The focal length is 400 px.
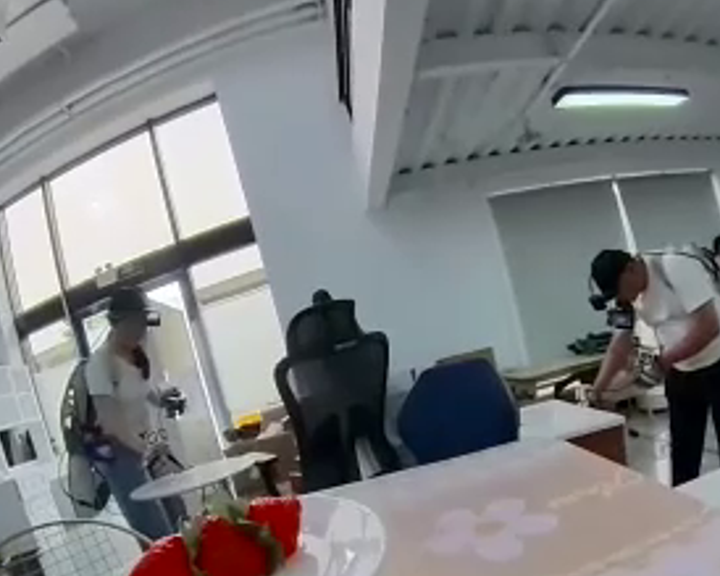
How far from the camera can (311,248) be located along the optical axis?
418.5cm

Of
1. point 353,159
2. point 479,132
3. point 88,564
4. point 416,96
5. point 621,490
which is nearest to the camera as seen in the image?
point 621,490

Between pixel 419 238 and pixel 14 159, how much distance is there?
5.022 meters

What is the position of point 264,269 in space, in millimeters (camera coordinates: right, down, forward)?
(-982, -215, 4147)

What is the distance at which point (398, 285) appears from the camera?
13.528 ft

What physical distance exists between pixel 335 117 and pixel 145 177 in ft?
7.638

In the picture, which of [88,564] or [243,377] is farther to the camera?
[243,377]

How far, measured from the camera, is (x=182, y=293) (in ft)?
14.191

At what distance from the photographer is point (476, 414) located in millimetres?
1268

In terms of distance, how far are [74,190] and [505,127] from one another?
4.965 metres

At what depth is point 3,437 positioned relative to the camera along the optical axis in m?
2.837

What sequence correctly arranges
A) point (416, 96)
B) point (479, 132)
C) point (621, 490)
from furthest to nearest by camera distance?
point (479, 132)
point (416, 96)
point (621, 490)

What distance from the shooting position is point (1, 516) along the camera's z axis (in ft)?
7.327

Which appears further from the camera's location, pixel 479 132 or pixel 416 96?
pixel 479 132

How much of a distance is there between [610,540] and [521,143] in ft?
14.551

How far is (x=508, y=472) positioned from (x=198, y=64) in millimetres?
5362

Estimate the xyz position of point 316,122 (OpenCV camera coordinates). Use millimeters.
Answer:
(-430, -1816, 4446)

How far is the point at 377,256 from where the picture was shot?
417.4cm

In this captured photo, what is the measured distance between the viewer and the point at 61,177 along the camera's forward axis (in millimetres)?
4593

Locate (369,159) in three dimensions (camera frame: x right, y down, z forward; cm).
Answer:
(8.2, -101.5, 326.5)

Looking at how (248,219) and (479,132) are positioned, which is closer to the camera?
(479,132)

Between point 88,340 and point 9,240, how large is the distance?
2.042 m

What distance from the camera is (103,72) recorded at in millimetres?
4091
